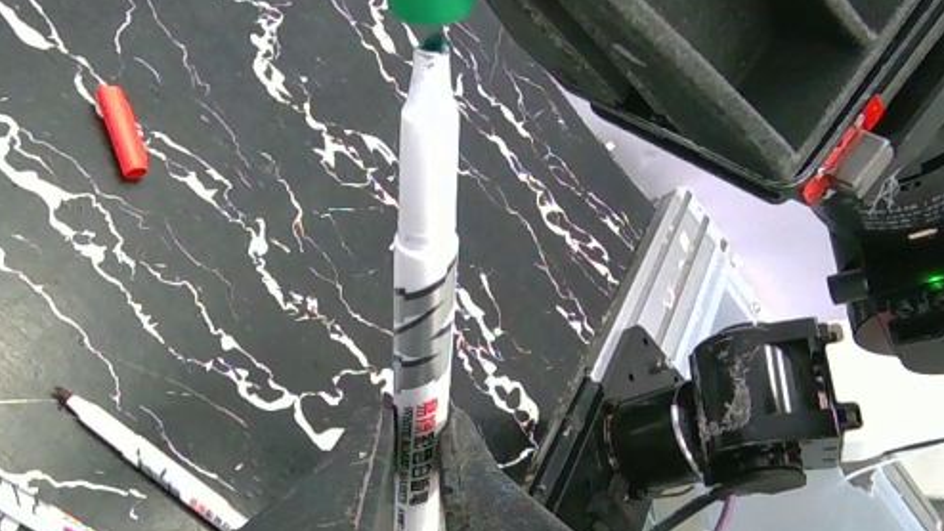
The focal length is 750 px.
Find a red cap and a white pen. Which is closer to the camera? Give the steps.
Red cap: at (109, 98), depth ≈ 33.5 cm
White pen: at (136, 447), depth ≈ 29.5 cm
Compare the depths: 29.5 < 33.5
Closer: white pen
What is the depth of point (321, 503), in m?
0.10
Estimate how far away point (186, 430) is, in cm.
31.7
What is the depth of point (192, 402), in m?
0.32
